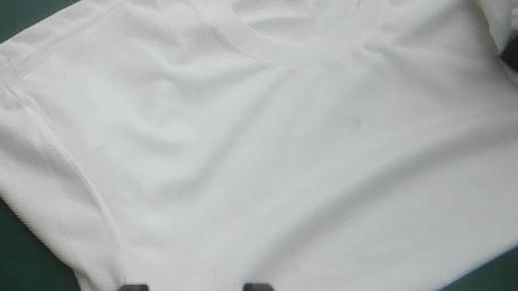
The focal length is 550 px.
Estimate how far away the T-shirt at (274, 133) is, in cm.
44.4
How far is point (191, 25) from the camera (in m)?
0.452
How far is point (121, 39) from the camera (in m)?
0.444
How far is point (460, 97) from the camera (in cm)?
44.4
